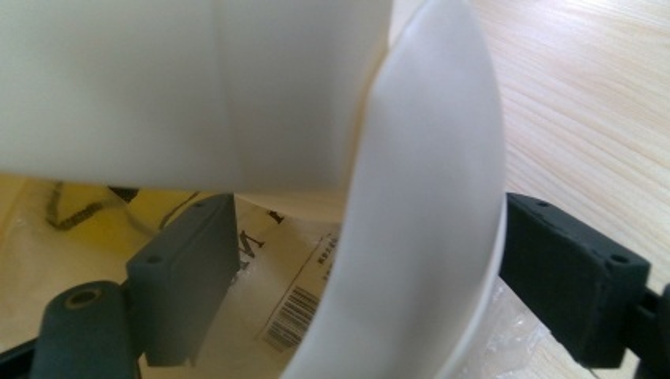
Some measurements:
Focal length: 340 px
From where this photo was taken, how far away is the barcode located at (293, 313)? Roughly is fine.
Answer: roughly 0.20 m
